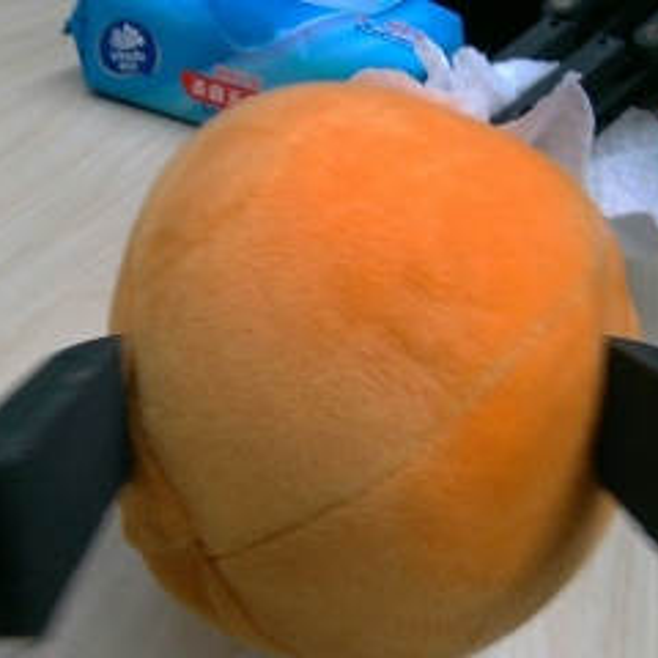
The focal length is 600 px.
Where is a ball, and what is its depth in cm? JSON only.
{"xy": [357, 275], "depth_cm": 7.5}
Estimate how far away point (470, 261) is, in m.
0.077
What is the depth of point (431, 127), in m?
0.086
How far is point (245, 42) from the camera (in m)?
0.289
